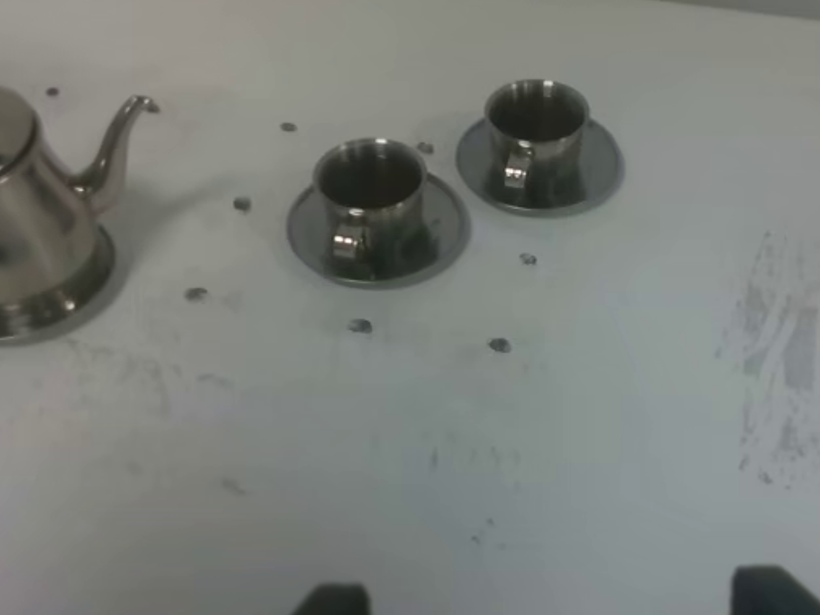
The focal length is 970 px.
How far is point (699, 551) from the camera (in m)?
0.400
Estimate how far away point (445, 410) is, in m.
0.448
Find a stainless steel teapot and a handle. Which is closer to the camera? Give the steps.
Stainless steel teapot: at (49, 254), depth ≈ 46.5 cm
Handle: at (516, 167), depth ≈ 52.9 cm
Depths: 46.5 < 52.9
Answer: stainless steel teapot
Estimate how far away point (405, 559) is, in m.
0.398
